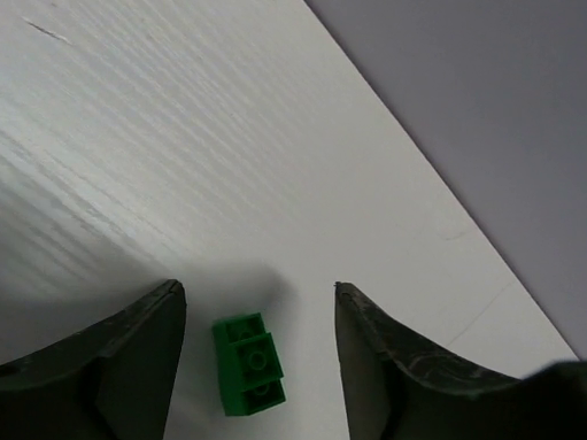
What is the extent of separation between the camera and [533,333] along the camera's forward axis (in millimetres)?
271

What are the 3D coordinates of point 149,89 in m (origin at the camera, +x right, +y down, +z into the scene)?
(-0.046, -0.042, 0.144)

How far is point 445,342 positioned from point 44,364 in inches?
7.66

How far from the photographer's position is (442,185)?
0.737 feet

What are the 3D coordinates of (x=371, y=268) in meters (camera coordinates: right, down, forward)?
(0.034, 0.021, 0.197)

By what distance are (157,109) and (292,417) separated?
0.124 m

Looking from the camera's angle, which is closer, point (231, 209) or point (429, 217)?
point (231, 209)

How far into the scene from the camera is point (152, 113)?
0.144 metres

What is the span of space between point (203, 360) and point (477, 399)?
0.123 metres

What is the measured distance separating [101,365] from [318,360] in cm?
11.6

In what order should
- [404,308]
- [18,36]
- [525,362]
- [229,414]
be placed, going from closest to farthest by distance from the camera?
[18,36]
[229,414]
[404,308]
[525,362]

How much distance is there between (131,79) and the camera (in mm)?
141

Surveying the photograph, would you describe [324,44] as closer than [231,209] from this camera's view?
No

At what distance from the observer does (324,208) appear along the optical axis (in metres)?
0.183

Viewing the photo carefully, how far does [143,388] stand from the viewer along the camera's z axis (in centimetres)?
10.2

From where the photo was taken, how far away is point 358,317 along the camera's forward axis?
0.354 ft

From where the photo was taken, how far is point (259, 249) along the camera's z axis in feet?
0.544

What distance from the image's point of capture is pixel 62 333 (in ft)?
0.419

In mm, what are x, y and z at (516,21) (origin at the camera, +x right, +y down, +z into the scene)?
(70, -63, 148)

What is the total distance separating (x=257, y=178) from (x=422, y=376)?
0.107 m

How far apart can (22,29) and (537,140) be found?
18.2 centimetres

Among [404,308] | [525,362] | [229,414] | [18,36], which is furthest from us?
[525,362]

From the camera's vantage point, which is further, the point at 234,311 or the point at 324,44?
the point at 324,44
